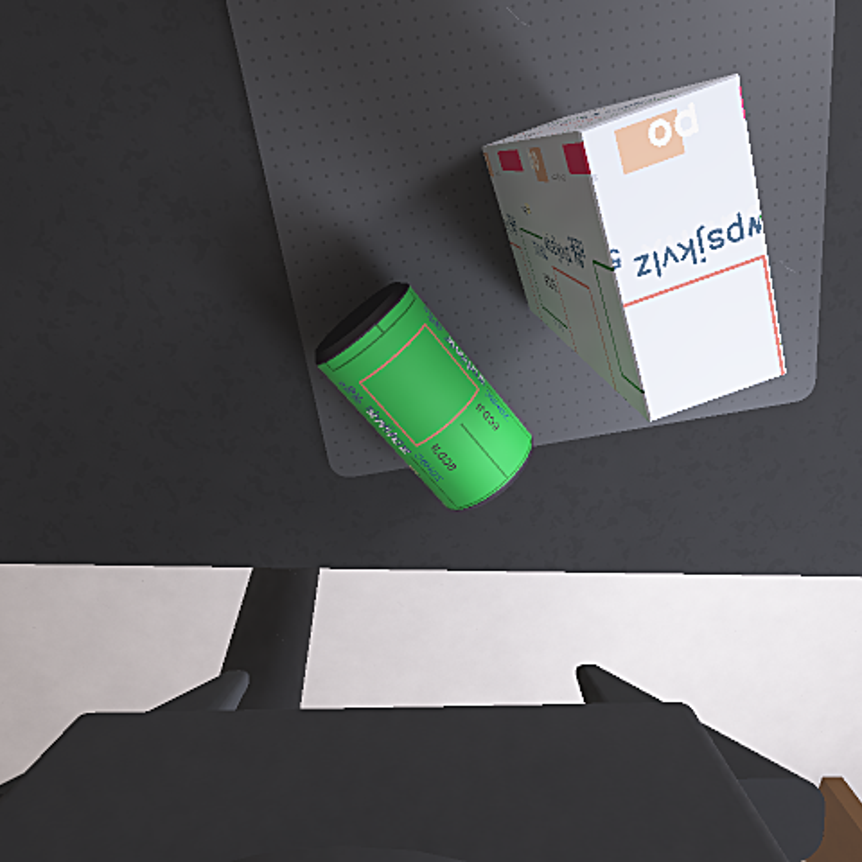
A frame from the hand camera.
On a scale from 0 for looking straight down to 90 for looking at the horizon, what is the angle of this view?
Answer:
approximately 21°
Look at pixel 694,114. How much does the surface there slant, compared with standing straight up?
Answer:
approximately 90°
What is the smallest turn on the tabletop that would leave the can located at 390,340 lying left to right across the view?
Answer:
approximately 51°
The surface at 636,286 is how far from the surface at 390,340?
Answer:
approximately 16 cm
